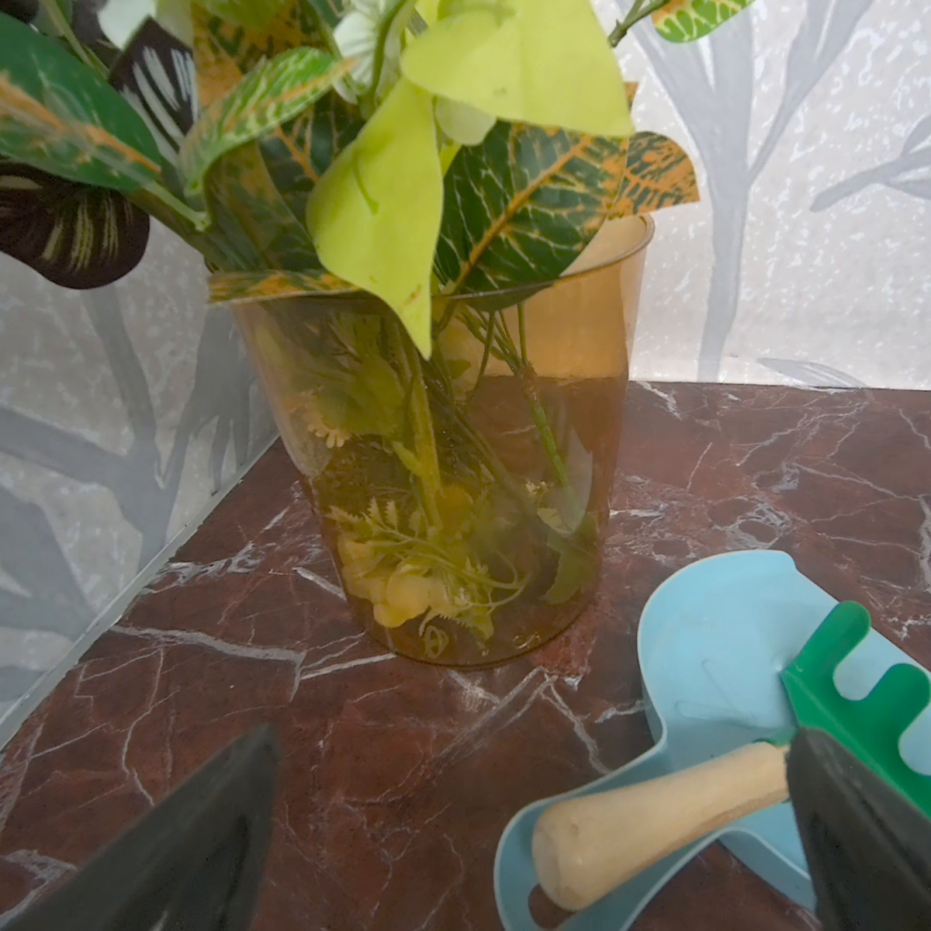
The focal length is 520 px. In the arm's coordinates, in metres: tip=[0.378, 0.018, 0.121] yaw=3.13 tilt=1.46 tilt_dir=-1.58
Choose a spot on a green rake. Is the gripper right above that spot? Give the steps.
Green rake: at (906, 692)
Where the gripper would land: (536, 899)
Error right in the picture ≈ 0.135 m
Error up in the picture ≈ 0.063 m
Picture right, in the arm's axes = (cos(yaw), sin(yaw)) = (cos(3.13), sin(3.13)) = (-1.000, 0.012)
Picture up, in the arm's axes = (-sin(yaw), cos(yaw)) = (-0.012, -1.000)
Move = error right * picture right + error up * picture up = 0.135 * (-1.000, 0.012) + 0.063 * (-0.012, -1.000) = (-0.136, -0.061) m
Target = tip + move = (0.378, 0.018) + (-0.136, -0.061) = (0.242, -0.043) m
Length of the move = sqrt((-0.136)^2 + (-0.061)^2) = 0.149 m
Lined up (within 0.02 m)? 0.149 >= 0.02, so no
